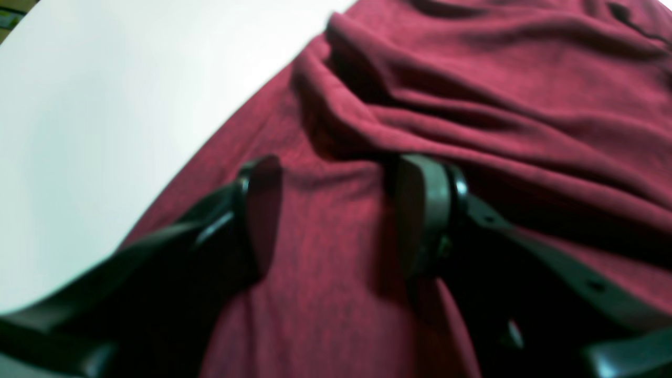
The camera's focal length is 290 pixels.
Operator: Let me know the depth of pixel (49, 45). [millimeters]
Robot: That's 166 mm.
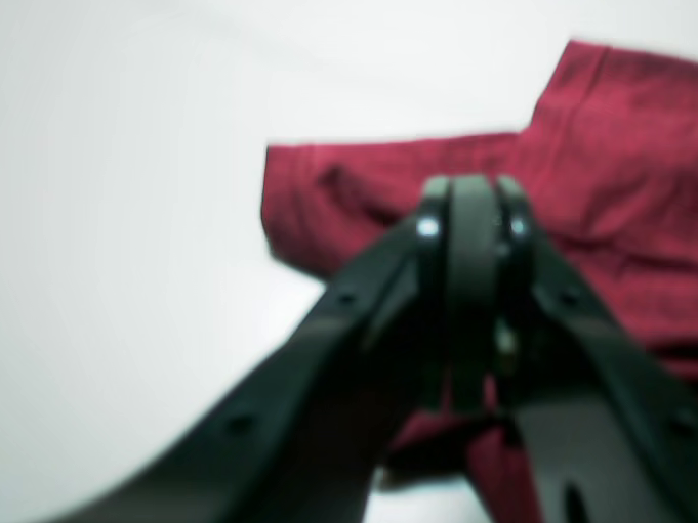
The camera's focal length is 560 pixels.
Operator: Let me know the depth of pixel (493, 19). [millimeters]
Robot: That's 292 mm.
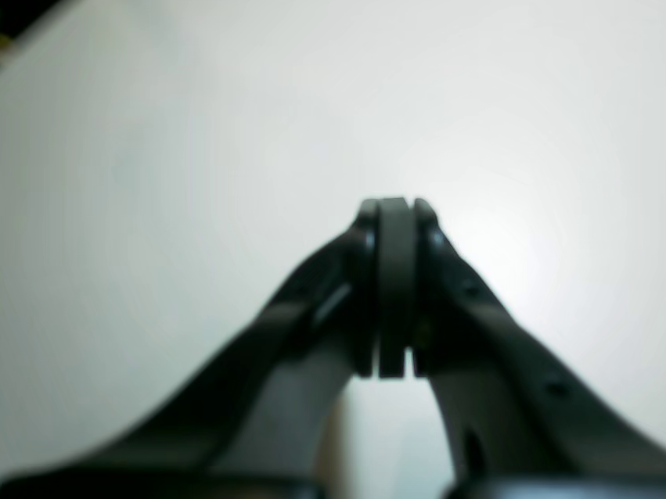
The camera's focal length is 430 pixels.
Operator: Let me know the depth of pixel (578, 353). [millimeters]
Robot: That's 146 mm.
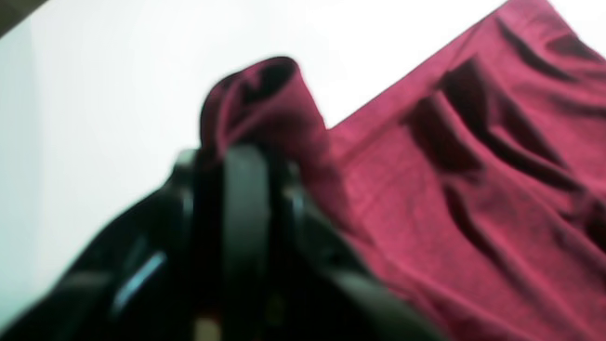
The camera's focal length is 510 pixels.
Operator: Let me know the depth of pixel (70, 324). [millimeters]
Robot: That's 64 mm.
